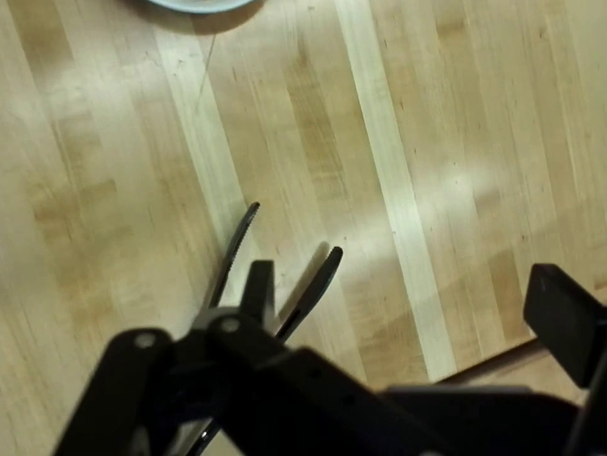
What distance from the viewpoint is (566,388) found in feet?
1.298

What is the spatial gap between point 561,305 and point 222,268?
231mm

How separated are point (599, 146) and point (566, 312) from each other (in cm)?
33.7

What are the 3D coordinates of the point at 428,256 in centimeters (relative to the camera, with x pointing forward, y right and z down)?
(36.9, 10.0, 2.3)

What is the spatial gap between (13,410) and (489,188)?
378mm

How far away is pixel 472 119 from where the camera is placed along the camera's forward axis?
0.370m

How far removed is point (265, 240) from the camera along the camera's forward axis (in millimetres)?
337

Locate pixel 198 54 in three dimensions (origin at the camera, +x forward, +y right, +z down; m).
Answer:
(0.317, -0.071, -0.117)

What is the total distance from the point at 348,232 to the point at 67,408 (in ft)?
0.740

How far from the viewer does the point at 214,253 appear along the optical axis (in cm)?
32.9

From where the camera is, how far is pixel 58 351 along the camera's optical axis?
0.308m

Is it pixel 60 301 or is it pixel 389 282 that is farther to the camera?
pixel 389 282

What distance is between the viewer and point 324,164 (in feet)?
1.127

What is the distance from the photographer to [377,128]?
352 millimetres

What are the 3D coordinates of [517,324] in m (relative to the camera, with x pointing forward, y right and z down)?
(0.392, 0.184, 0.083)

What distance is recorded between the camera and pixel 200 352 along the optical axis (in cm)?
11.1

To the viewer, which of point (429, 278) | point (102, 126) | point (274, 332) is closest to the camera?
point (102, 126)

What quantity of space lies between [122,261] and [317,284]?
13.5cm

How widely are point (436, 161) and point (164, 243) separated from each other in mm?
215

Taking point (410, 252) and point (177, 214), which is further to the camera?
point (410, 252)

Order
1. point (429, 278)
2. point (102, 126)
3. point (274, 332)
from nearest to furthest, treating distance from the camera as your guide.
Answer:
point (102, 126)
point (274, 332)
point (429, 278)

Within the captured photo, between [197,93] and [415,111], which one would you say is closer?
[197,93]

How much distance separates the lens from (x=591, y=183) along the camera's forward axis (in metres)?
0.400
